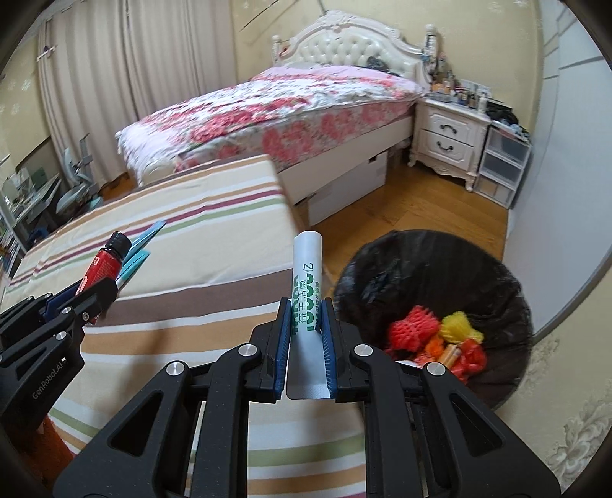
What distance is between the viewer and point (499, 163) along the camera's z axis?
111.2cm

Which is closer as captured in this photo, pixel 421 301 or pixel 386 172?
pixel 421 301

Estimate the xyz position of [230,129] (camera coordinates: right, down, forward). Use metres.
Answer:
(-0.219, -0.338, 0.596)

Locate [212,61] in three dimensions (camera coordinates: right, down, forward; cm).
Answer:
(-116.4, -230.0, 207.1)

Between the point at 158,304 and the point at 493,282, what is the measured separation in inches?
16.57

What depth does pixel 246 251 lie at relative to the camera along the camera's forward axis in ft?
0.71

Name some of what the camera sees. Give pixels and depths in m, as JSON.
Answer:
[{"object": "white tube", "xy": [306, 283], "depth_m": 0.121}, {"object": "black-lined bin", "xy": [402, 268], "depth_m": 0.305}]

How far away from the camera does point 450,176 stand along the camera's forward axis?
148.9 cm

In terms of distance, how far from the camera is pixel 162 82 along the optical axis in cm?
178.9

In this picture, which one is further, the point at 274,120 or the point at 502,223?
the point at 502,223

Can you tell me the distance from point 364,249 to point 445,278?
0.14 m

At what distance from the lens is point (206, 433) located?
0.04 m

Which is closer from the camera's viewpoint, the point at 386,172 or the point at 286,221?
the point at 286,221

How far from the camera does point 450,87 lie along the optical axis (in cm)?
120.5

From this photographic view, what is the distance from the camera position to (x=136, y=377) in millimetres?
129

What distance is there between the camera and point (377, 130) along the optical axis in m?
1.11

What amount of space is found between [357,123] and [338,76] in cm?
79.4

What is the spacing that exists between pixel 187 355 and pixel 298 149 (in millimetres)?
782
